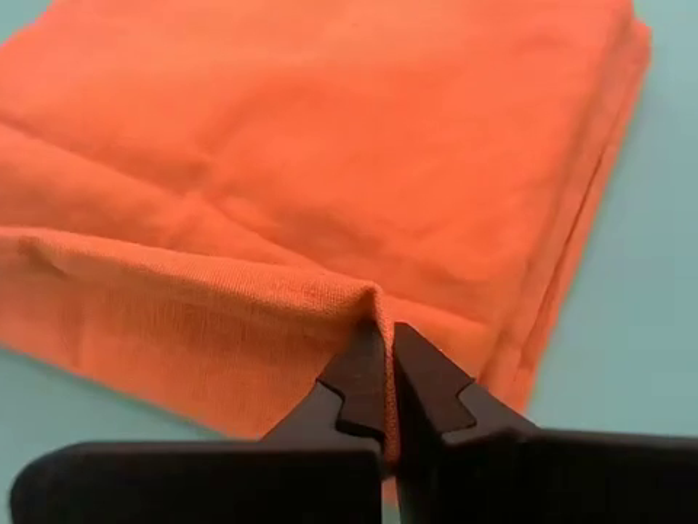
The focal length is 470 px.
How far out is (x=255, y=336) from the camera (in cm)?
14.5

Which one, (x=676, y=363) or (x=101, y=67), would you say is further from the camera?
(x=101, y=67)

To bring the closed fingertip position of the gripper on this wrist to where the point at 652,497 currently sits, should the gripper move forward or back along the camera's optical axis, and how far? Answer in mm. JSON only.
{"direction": "back", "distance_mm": 74}

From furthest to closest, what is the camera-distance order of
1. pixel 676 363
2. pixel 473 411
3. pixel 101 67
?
pixel 101 67
pixel 676 363
pixel 473 411

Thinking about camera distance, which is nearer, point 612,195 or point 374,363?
point 374,363

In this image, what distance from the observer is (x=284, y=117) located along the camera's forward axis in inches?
7.12

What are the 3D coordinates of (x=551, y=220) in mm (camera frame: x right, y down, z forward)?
(68, -14, 162)

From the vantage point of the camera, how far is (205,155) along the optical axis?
6.83 inches

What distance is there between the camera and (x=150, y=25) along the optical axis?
209 mm

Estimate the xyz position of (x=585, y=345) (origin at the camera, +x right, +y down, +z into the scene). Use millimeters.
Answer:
(72, 26, 146)

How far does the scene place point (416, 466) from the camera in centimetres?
7.2

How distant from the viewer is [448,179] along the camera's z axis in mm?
167

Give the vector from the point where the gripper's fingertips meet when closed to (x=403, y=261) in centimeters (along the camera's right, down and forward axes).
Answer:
(1.2, -1.9, 4.4)

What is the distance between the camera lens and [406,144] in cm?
17.5

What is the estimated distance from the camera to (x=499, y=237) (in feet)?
0.51

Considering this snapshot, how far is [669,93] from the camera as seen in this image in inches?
7.44

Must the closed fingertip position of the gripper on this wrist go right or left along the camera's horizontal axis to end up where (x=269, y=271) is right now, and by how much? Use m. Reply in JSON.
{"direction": "left", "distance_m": 0.030}

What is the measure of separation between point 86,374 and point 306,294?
82 mm

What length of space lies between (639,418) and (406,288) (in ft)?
0.24

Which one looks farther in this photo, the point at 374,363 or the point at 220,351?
the point at 220,351

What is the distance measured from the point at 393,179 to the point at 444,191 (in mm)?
18

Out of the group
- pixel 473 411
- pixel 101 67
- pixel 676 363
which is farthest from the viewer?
pixel 101 67

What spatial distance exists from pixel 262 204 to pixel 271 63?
0.219 feet

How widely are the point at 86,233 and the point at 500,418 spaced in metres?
0.15

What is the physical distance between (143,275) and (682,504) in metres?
0.14

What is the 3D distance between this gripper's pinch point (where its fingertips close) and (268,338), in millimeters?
47

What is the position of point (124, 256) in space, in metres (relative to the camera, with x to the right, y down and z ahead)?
(-0.072, -0.002, 0.147)
